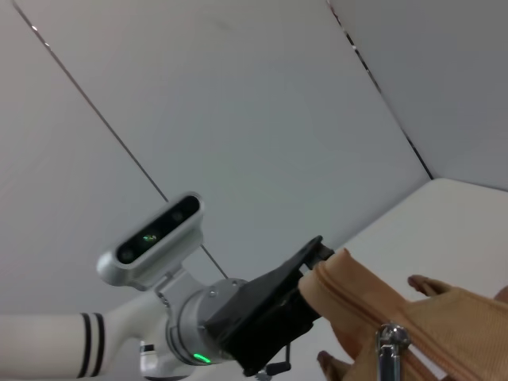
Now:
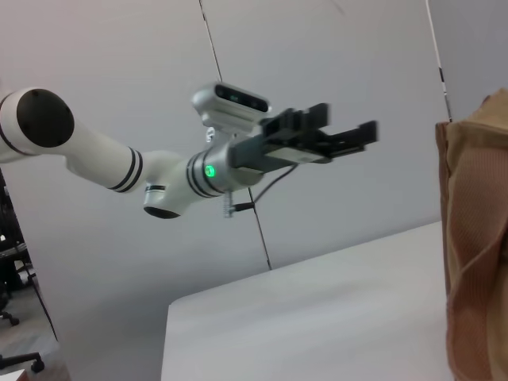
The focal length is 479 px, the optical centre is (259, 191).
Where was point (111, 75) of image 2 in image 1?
[3, 188]
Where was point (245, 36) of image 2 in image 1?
[128, 91]
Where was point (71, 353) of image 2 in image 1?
out of view
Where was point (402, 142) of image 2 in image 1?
[334, 133]
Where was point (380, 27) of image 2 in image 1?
[268, 23]
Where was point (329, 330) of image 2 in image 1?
out of view
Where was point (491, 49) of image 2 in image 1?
[390, 19]
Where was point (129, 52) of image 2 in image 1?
[11, 157]
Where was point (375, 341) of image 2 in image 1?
out of view
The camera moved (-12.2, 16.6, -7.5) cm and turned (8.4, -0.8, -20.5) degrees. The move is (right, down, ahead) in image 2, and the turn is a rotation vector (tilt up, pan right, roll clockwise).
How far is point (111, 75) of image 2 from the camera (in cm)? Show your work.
Match in image 1: (3, 188)
Lens distortion: small
Corrected for the turn = (3, 188) rotated by (-8.4, 0.8, 20.5) degrees = (17, 169)
Shift in x = 17 − 111 = -94 px
Pixels from centre = 17 − 259 = -242 px
Depth = (focal length × move right − pixels from centre × move ahead) ÷ shift = (479 × (-12.2) − (-242) × (-7.5)) ÷ (-94) = (-5843.8 − 1815) ÷ (-94) = -7658.8 ÷ (-94) = 81.5 cm
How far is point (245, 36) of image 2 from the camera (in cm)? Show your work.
Match in image 1: (128, 91)
Lens distortion: small
Corrected for the turn = (128, 91) rotated by (-8.4, 0.8, 20.5) degrees = (168, 124)
Shift in y = 124 − 36 = 88 px
Pixels from centre = 124 − 191 = -67 px
Depth = (focal length × move down − pixels from centre × move ahead) ÷ shift = (479 × 16.6 − (-67) × (-7.5)) ÷ 88 = (7951.4 − 502.5) ÷ 88 = 7448.9 ÷ 88 = 84.6 cm
